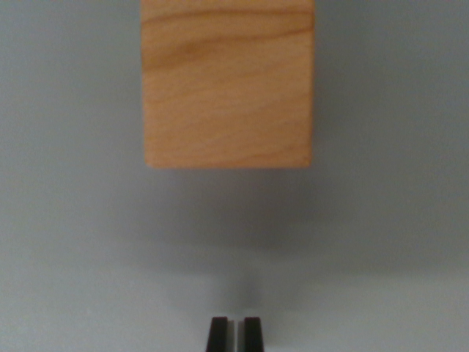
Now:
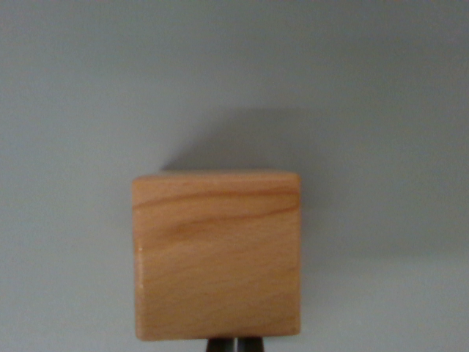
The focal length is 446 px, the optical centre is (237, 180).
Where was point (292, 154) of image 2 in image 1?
out of view
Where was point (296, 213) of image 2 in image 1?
moved
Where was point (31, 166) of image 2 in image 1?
out of view
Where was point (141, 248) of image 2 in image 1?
moved
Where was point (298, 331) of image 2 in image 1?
moved
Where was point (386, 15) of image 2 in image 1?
out of view
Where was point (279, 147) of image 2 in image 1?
out of view
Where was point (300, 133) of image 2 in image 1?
out of view
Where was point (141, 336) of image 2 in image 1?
moved
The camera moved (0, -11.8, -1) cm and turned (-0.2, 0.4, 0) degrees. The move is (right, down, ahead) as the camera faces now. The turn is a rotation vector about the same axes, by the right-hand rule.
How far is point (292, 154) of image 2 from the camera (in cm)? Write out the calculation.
Match in image 1: out of view, so can't triangulate
Depth by eye: about 16.0 cm
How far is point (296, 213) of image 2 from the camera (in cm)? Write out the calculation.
Match in image 1: it moved, so can't triangulate
Depth by eye: about 11.7 cm
